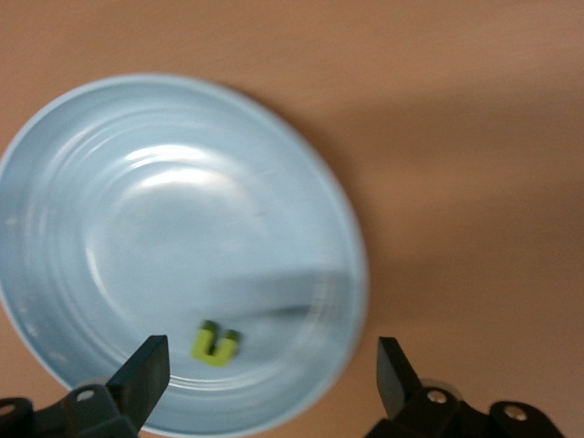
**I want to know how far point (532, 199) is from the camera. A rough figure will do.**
17cm.

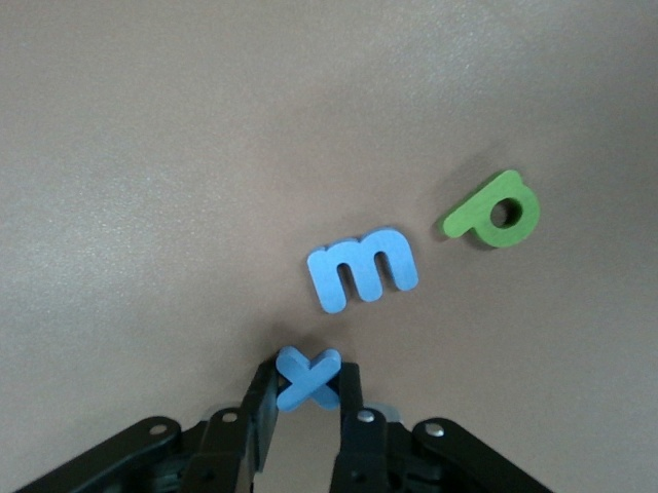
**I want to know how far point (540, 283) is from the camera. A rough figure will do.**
15cm.

